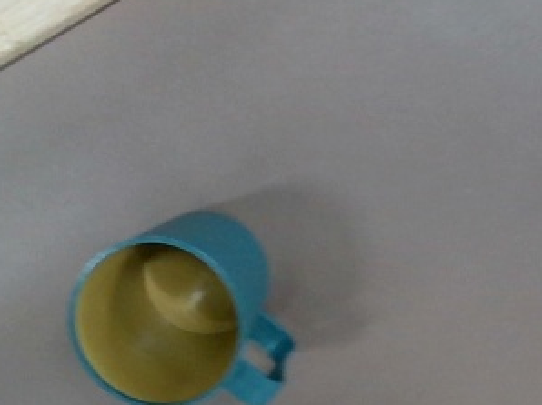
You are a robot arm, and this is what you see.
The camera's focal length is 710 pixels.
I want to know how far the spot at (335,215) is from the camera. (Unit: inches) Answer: 15.9
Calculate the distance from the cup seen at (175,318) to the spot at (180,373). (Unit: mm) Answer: 58
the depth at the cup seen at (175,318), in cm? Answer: 42.3
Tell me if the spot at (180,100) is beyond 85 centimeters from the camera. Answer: No.
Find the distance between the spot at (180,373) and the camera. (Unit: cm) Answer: 37.0
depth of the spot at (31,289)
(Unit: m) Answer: 0.438
